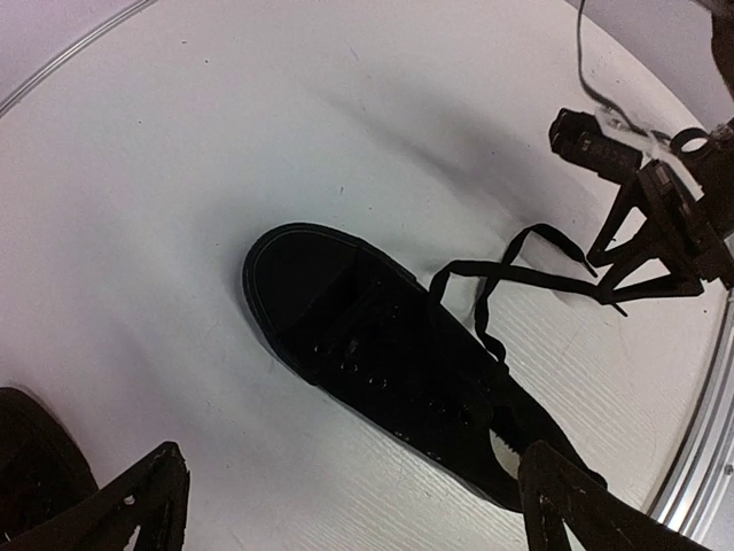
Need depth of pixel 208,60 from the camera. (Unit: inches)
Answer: 11.9 inches
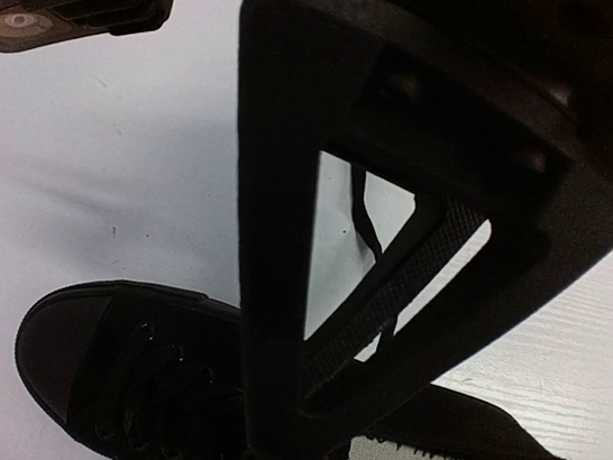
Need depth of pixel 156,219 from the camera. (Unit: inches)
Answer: 8.5 inches
